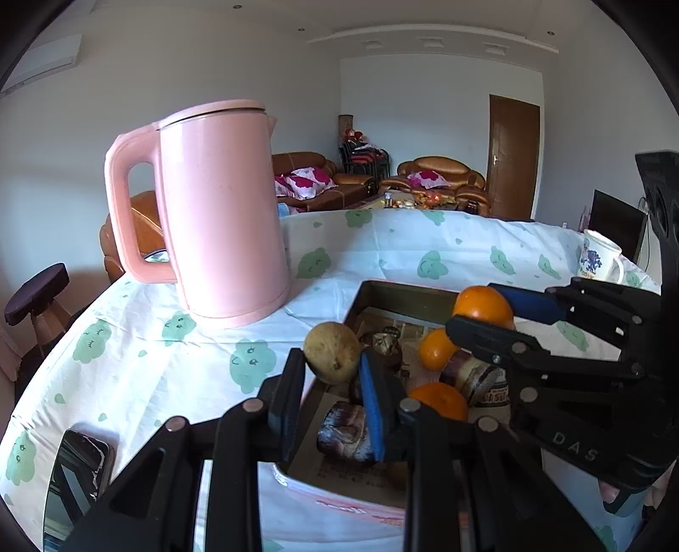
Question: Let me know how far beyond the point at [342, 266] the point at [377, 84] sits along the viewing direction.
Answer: 3.00 m farther.

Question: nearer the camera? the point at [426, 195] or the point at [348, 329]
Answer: The point at [348, 329] is nearer the lens.

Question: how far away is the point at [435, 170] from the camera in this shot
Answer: Its depth is about 3.32 m.

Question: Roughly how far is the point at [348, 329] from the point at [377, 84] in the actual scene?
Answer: I get 4.89 m.

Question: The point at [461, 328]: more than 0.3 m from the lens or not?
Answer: No

